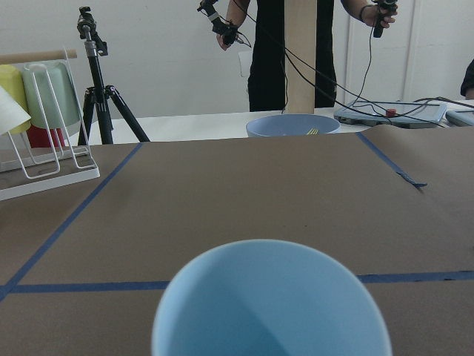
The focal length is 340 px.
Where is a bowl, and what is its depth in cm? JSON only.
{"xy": [285, 124], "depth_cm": 80.3}
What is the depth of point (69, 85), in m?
0.498
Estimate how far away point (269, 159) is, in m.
0.527
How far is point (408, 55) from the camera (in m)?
2.370
